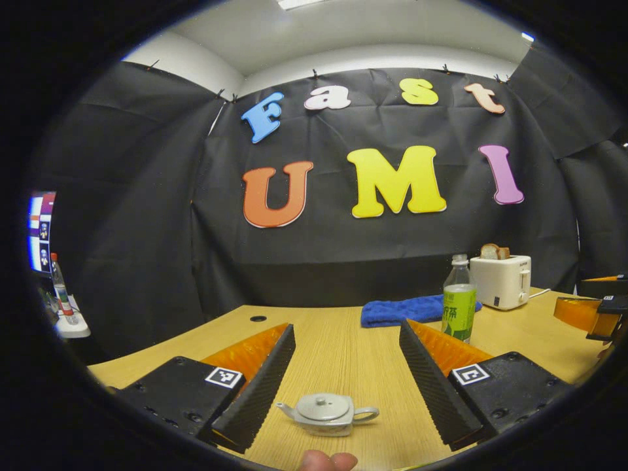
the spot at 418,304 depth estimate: 18.7 inches
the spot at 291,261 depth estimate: 26.4 inches
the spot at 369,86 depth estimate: 27.0 inches
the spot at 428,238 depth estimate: 22.4 inches
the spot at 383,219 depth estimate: 24.3 inches
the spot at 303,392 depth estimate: 8.4 inches
